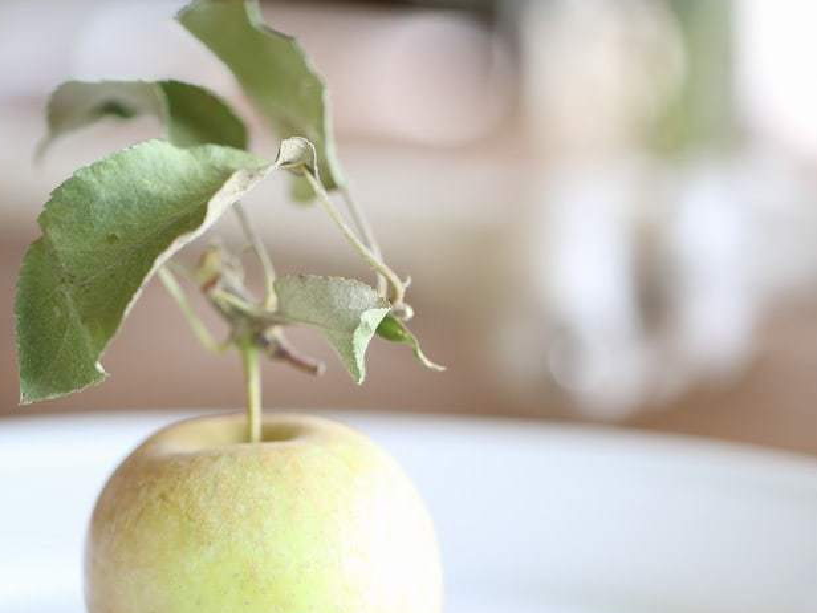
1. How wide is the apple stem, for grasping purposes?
0.003 m
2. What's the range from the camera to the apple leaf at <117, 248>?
0.487 m
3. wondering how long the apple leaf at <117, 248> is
0.067 m
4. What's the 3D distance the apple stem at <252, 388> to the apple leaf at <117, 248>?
0.071 m
